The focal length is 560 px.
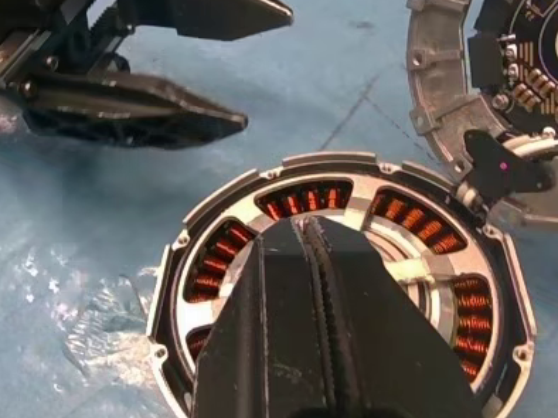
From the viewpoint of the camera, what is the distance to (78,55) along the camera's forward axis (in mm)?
195

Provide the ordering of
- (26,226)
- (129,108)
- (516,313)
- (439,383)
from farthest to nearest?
(26,226), (129,108), (516,313), (439,383)

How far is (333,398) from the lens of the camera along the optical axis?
63 mm

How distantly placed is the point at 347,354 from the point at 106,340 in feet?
0.431

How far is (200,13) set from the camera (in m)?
0.212

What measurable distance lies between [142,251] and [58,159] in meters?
0.069

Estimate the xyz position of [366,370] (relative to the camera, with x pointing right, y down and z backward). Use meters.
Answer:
(0.010, 0.018, -0.065)

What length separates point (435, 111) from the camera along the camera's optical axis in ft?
0.497

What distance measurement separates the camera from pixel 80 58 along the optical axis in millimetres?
195

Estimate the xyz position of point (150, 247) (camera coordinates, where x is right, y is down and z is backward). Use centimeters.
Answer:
(-4.6, 1.4, -19.9)

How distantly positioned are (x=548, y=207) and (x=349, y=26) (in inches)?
6.62

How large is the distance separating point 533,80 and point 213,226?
0.289 ft

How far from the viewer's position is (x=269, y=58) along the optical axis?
10.53 inches

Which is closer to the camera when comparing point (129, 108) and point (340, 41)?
point (129, 108)

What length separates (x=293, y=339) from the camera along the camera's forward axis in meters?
0.068

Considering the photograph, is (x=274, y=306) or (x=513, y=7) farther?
(x=513, y=7)

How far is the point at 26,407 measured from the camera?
167mm

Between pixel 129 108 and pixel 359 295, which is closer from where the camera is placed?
pixel 359 295

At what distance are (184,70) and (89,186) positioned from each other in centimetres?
8.1

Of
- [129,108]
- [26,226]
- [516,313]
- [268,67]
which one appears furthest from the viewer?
[268,67]

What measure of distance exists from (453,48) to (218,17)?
0.099m

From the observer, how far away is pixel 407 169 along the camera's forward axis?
5.82 inches

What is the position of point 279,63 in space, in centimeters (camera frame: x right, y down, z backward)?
(0.0, -7.0, -26.5)
